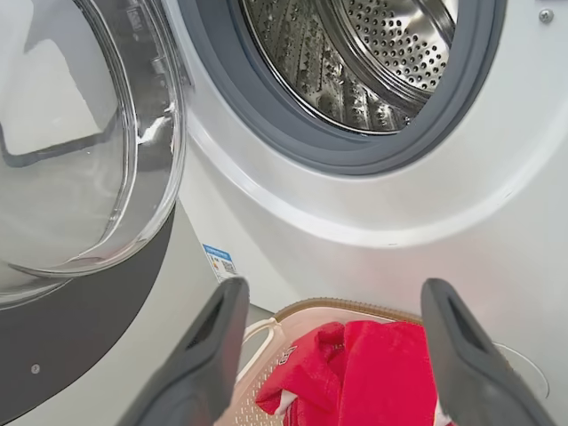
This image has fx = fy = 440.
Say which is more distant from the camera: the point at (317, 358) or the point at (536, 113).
the point at (317, 358)
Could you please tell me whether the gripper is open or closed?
It is open.
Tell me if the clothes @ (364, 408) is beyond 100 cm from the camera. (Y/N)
N
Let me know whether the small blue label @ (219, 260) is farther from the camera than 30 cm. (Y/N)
Y
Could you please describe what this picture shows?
A gripper is positioned above a basket of red clothing in front of a white front-loading washing machine with its door open.
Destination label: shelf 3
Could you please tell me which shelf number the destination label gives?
The destination label gives shelf 3.
